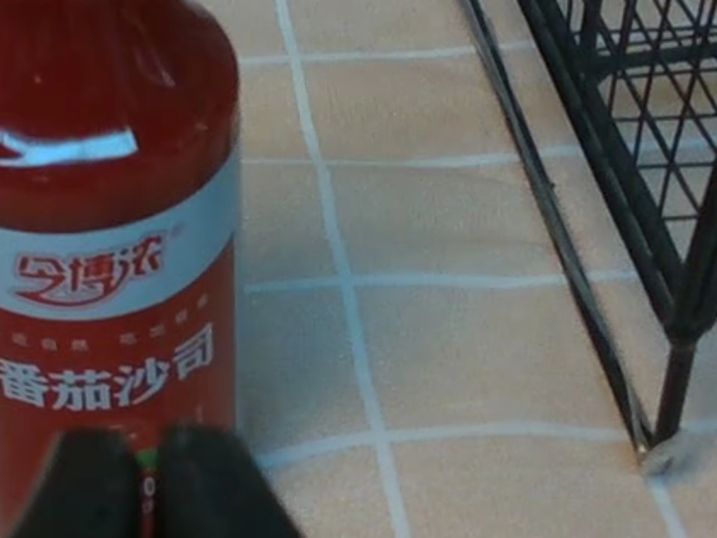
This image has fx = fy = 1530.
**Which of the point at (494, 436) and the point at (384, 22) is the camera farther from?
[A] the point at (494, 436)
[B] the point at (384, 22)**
[B] the point at (384, 22)

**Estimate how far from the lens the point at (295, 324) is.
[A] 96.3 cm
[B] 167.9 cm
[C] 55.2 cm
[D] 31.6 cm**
[D] 31.6 cm

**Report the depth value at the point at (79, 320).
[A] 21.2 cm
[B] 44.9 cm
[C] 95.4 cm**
[A] 21.2 cm

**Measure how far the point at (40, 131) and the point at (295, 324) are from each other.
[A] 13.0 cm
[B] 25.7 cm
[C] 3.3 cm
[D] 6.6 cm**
[A] 13.0 cm

